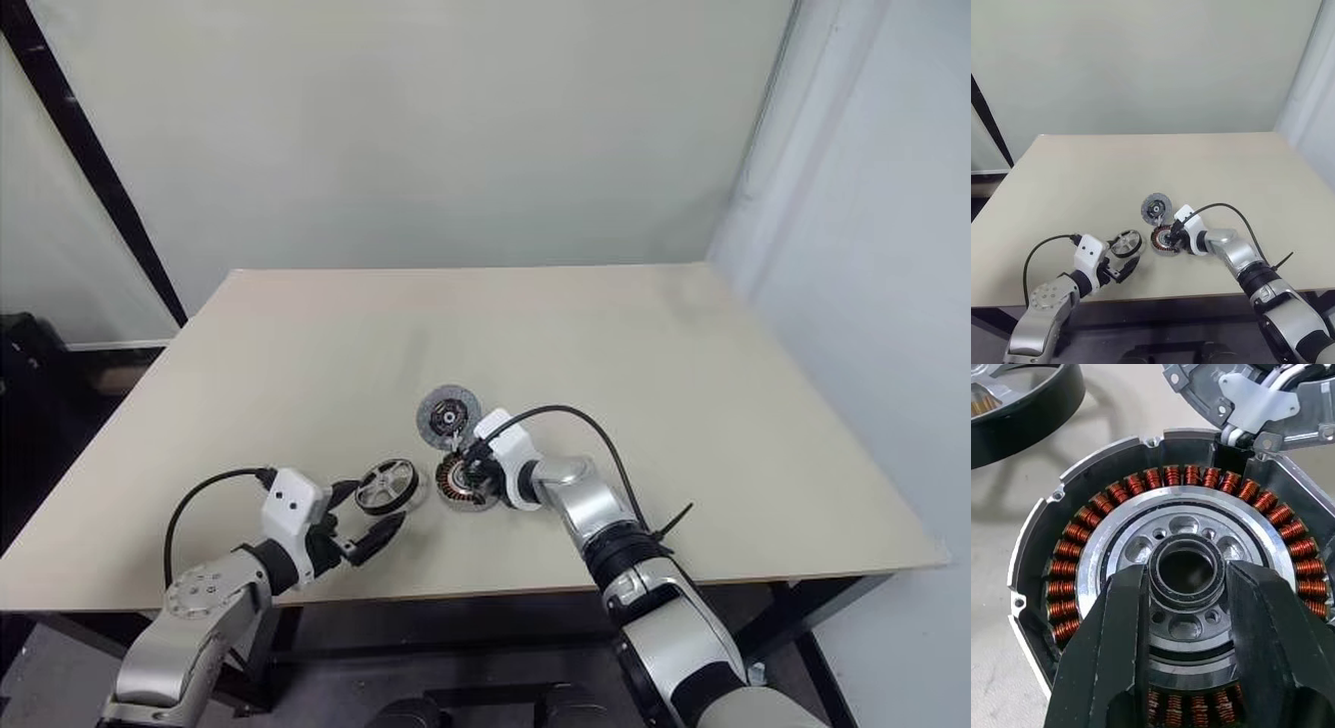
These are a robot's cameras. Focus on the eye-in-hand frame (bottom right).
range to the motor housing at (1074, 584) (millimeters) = 109
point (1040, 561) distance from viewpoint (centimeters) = 11.4
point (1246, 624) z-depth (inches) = 3.3
